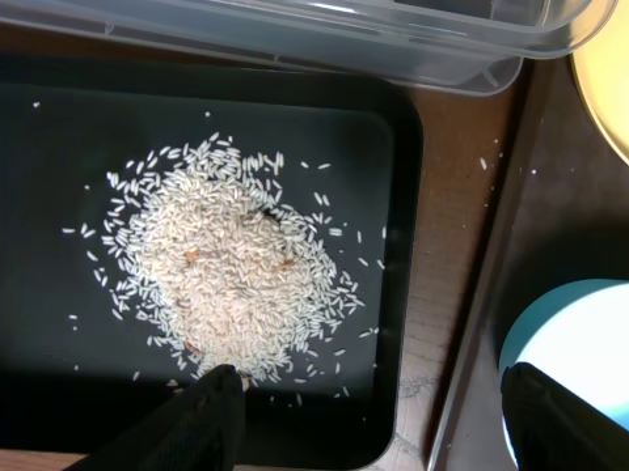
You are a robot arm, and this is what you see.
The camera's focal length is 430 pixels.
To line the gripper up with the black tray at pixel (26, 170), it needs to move 18 cm to the left.
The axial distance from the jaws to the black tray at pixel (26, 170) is 14 cm.
